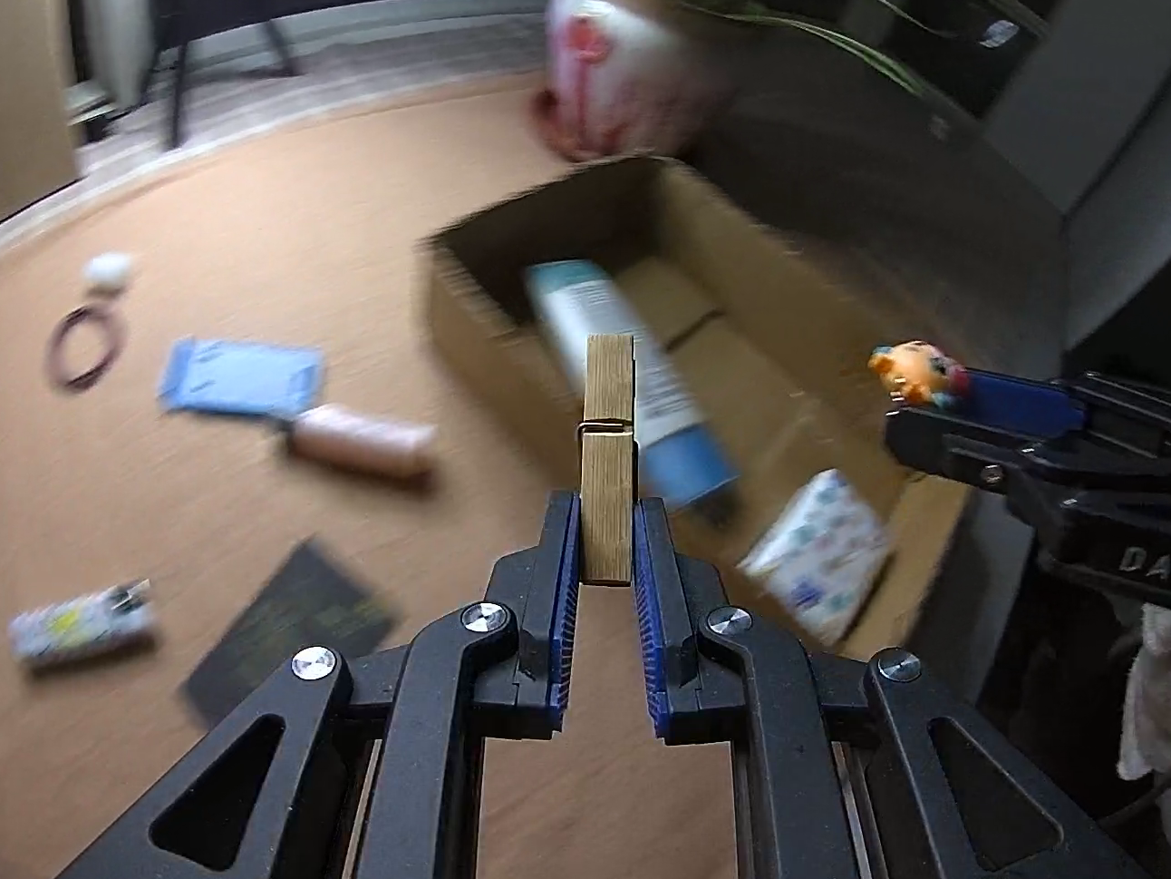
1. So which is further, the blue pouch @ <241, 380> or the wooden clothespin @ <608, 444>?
the blue pouch
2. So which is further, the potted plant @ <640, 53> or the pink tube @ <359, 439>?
the potted plant
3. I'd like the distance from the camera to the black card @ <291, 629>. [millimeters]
~172 mm
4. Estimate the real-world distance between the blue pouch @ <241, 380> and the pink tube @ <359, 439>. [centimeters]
~7.3 cm
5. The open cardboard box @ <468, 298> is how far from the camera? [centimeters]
~21.5 cm
